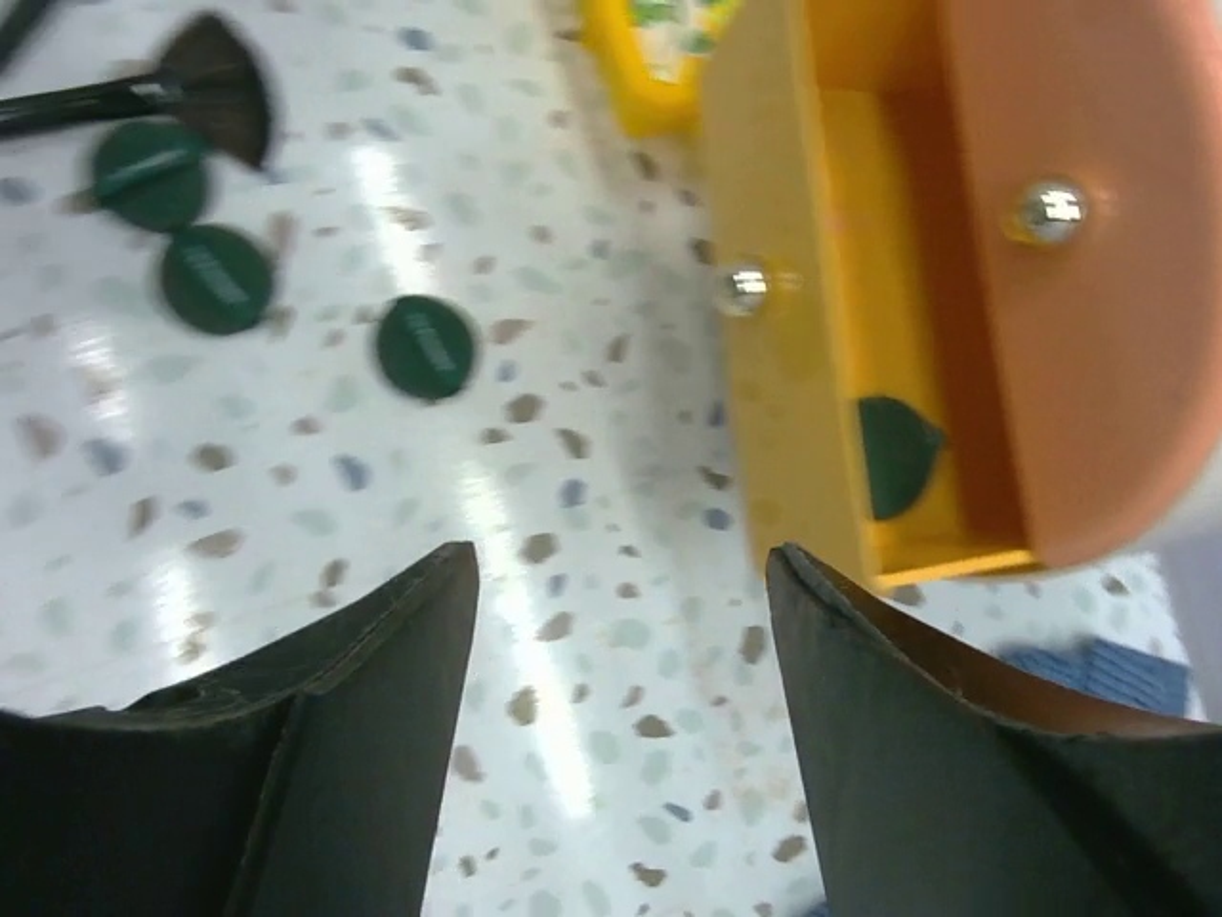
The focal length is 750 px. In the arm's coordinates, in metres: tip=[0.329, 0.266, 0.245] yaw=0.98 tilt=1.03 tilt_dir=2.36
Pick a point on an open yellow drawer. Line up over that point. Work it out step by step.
Open yellow drawer: at (858, 232)
Where the gripper would land: (479, 562)
Offset right in the picture ≈ 0.150 m
Offset up in the picture ≈ 0.145 m
Picture right, in the arm's axes = (cos(yaw), sin(yaw)) = (cos(0.98), sin(0.98)) = (0.557, 0.830)
Picture up, in the arm's axes = (-sin(yaw), cos(yaw)) = (-0.830, 0.557)
Move = offset right × picture right + offset up × picture up = 0.150 × (0.557, 0.830) + 0.145 × (-0.830, 0.557) = (-0.037, 0.205) m
Target = tip + move = (0.329, 0.266) + (-0.037, 0.205) = (0.292, 0.471) m
Length of the move = √((-0.037)² + 0.205²) = 0.208 m
Lined up already (within 0.02 m)? 0.208 ≥ 0.02, so no
